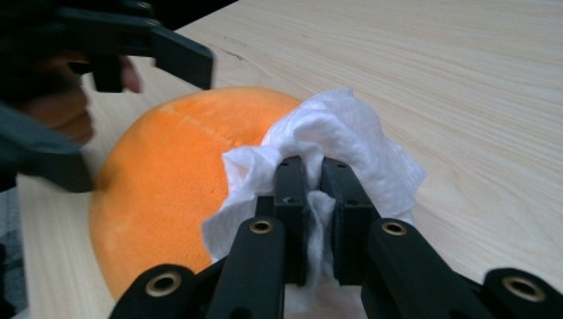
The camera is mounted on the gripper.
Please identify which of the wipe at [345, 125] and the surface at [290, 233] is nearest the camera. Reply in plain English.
It's the surface at [290, 233].
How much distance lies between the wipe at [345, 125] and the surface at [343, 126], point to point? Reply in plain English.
It comes to 2 millimetres.
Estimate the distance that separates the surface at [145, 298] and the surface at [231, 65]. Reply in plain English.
Roughly 329 millimetres.
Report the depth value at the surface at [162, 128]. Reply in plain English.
Maybe 137 millimetres.
